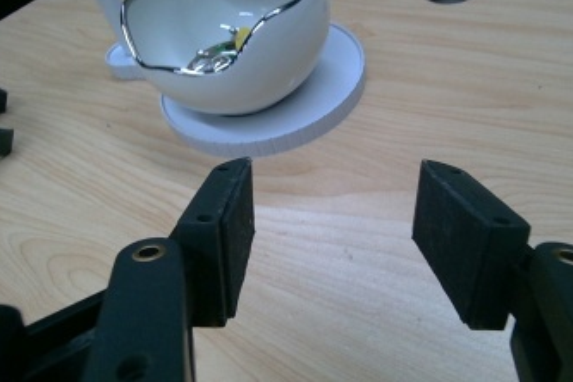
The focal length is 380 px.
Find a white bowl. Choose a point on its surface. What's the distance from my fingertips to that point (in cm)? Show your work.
Where the fingertips would meet: at (333, 197), depth ≈ 11.2 cm
White bowl: at (224, 26), depth ≈ 29.6 cm
Forward = object depth - fingertip depth = 29.6 - 11.2 = 18.4 cm
Right of the fingertips ≈ -7.2 cm
Down from the fingertips ≈ -12.5 cm
Distance = √(forward² + right² + down²) = √(18.4² + (-7.2)² + (-12.5)²) = 23.4 cm
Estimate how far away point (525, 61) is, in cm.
28.0
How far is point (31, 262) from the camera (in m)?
0.24
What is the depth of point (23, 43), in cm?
44.2
